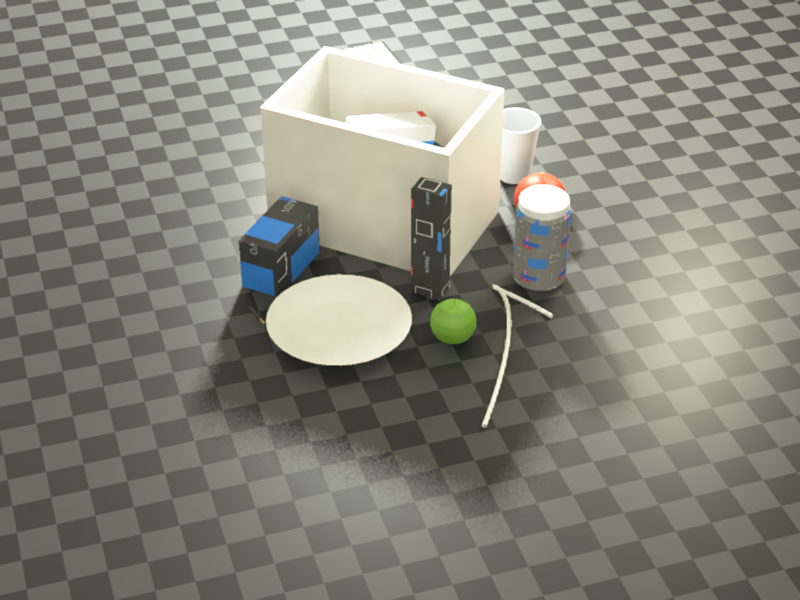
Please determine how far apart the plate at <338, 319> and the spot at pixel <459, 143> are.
Roughly 0.30 metres.

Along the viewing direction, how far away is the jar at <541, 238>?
Roughly 2.27 metres.

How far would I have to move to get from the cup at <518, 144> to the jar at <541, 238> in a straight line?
Roughly 0.28 metres.

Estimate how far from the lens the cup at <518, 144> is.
Roughly 2.50 metres.

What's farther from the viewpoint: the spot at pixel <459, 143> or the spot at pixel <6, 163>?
The spot at pixel <6, 163>.

